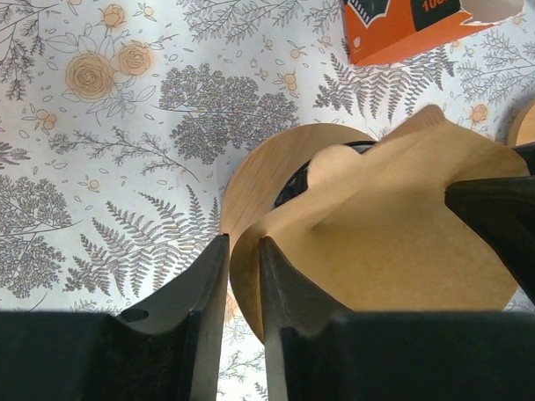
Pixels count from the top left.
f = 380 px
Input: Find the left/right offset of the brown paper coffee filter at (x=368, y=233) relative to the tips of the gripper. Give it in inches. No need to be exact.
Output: 2 inches to the right.
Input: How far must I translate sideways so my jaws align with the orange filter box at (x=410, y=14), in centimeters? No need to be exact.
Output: 12 centimeters to the right.
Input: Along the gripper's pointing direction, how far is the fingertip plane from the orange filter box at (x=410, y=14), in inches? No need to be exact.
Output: About 8 inches.
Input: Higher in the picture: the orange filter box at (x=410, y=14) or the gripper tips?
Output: The orange filter box at (x=410, y=14).
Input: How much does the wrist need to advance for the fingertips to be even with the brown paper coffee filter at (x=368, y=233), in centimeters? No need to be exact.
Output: About 2 centimeters.
